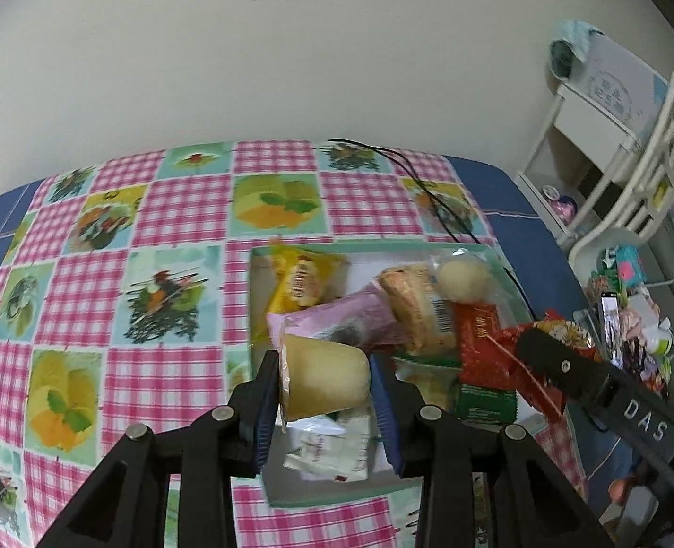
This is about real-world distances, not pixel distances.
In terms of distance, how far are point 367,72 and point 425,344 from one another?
417 millimetres

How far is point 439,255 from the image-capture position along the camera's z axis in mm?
314

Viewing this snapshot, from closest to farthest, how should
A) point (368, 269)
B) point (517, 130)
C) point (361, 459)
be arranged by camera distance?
point (361, 459) < point (368, 269) < point (517, 130)

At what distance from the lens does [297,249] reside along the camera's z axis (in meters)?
0.263

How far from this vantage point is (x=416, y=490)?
0.623ft

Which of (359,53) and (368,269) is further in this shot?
(359,53)

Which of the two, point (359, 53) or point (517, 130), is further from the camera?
point (517, 130)

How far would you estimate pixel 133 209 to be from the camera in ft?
1.025

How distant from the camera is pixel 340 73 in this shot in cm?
38.3

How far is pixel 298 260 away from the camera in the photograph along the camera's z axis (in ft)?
0.806

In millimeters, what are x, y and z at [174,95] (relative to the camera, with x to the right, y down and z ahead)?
(-249, -284, 340)

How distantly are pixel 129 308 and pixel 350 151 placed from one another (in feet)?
1.292

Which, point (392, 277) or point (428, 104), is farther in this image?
point (428, 104)

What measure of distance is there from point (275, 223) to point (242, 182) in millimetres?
91

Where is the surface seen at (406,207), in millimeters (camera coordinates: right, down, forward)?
(97, -92, 389)

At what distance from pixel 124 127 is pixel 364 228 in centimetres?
43.1

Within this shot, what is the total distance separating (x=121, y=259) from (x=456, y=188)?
50.4cm

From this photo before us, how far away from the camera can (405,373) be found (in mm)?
226

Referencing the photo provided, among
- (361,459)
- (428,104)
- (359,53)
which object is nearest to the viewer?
(361,459)

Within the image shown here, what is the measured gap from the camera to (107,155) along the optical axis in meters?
0.364

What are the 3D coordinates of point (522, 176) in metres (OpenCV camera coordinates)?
(0.454, -0.240, 0.575)

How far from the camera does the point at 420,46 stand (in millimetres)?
360

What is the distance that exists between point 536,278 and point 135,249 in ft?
1.805
